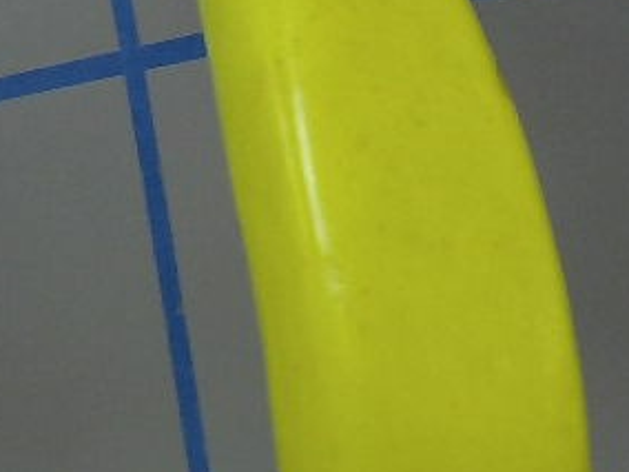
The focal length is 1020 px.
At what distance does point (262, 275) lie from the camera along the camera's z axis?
4.78 inches

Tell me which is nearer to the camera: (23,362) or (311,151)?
(311,151)

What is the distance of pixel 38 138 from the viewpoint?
0.440 meters

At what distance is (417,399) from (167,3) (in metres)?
0.324

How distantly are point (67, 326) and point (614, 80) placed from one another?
9.88 inches

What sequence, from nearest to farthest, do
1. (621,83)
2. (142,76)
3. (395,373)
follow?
1. (395,373)
2. (621,83)
3. (142,76)

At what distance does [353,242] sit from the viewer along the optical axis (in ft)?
0.363

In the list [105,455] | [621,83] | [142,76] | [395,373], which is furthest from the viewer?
[105,455]

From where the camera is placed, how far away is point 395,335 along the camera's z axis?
0.109 meters

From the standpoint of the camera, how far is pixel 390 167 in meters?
0.113

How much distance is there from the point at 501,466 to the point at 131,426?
348 mm

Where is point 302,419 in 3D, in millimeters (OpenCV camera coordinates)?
(-1, 20, 115)

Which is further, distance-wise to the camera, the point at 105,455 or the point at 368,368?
the point at 105,455

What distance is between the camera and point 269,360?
4.81 inches

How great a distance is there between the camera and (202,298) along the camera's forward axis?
1.363 ft

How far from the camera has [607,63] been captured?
337 mm

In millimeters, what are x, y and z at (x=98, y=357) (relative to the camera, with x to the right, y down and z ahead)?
(-92, 52, 441)

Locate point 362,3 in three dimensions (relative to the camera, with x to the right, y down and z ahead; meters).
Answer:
(0.006, -0.027, 0.119)

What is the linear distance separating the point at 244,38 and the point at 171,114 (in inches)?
11.54

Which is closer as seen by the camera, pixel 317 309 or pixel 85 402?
pixel 317 309

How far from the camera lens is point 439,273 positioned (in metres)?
0.110
